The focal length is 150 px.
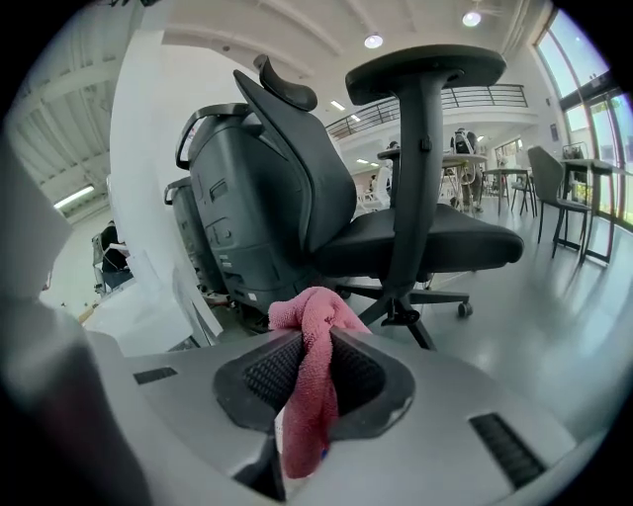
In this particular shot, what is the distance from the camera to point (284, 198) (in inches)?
21.97

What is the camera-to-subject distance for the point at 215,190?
479 millimetres

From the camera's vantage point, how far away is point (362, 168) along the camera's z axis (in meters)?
4.85

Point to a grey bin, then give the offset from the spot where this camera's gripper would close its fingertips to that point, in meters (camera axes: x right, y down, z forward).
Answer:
(248, 218), offset (-0.234, -0.180, 0.383)

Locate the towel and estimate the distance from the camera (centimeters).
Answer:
[312, 367], 8.9 centimeters

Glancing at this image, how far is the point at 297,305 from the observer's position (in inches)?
4.33

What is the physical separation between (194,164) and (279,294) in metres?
0.71

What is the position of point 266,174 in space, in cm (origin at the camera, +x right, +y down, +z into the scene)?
(-18.9, -29.8, 49.7)

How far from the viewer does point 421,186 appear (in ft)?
0.53

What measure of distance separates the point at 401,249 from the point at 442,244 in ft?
0.28

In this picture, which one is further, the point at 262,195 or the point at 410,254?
the point at 262,195

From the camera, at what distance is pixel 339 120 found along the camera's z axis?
431.9 cm

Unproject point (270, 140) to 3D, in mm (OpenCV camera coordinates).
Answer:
(-184, -445, 485)

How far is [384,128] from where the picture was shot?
148.77 inches

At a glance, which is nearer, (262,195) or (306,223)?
(306,223)

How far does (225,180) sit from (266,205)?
0.573ft

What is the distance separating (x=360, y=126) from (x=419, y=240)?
20.272 ft

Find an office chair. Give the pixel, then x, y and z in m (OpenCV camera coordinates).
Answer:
(415, 228), at (0.140, -0.038, 0.190)

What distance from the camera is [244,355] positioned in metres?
0.06
